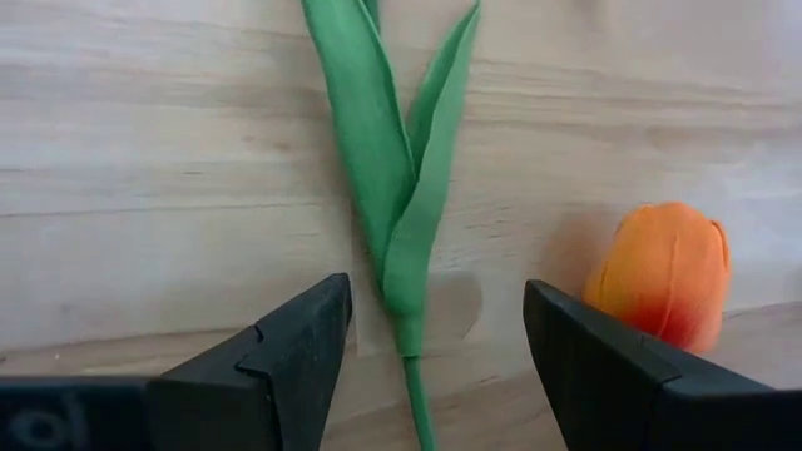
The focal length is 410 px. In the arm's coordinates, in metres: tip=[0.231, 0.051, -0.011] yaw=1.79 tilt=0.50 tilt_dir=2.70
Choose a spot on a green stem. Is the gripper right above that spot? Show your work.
Green stem: pixel (421, 417)
Where the gripper would land: (441, 299)
Offset right in the image ≈ -0.007 m
Offset up in the image ≈ -0.030 m
Image right, in the arm's axes = (cos(yaw), sin(yaw)) = (cos(1.79), sin(1.79)) = (-0.217, 0.976)
Image up, in the arm's axes = (-sin(yaw), cos(yaw)) = (-0.976, -0.217)
Move = offset right × image right + offset up × image up = -0.007 × (-0.217, 0.976) + (-0.030) × (-0.976, -0.217) = (0.031, 0.000) m
Goal = tip + move = (0.231, 0.051) + (0.031, 0.000) = (0.262, 0.051) m
Distance to move = √(0.031² + 0.000²) = 0.031 m
Lined up (within 0.02 m)? 0.031 ≥ 0.02, so no
